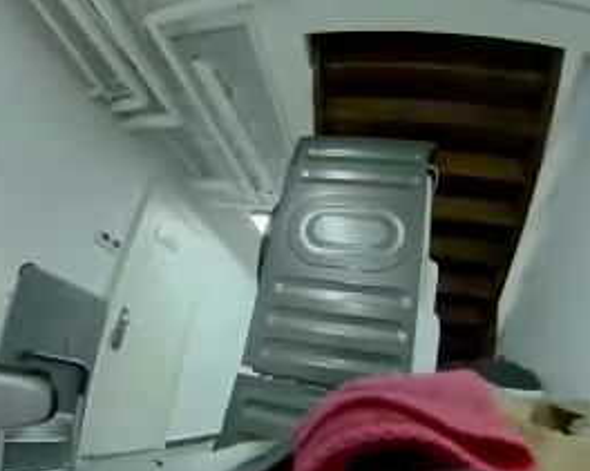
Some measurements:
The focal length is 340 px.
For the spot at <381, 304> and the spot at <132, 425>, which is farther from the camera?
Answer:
spot at <132, 425>
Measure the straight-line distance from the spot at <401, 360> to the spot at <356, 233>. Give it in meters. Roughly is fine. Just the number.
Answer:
0.4
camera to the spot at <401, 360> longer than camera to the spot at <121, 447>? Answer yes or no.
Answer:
No
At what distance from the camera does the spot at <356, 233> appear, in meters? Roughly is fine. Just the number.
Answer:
1.0
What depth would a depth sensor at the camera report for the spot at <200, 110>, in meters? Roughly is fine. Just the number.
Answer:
2.0
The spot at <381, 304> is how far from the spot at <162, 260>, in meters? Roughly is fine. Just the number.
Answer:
2.2
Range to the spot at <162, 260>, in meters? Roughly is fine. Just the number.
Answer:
2.7
